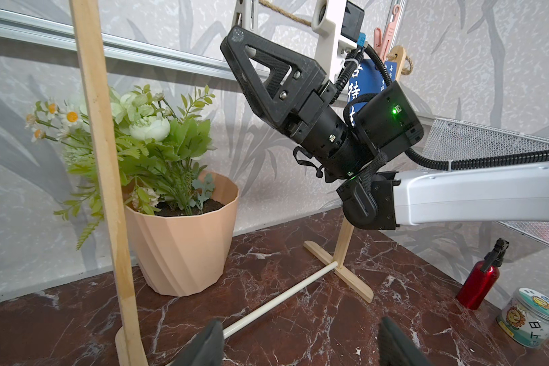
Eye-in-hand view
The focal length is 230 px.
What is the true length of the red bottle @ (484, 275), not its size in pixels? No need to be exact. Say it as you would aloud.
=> nineteen centimetres
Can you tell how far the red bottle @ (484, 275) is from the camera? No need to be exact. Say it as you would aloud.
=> fifty-two centimetres
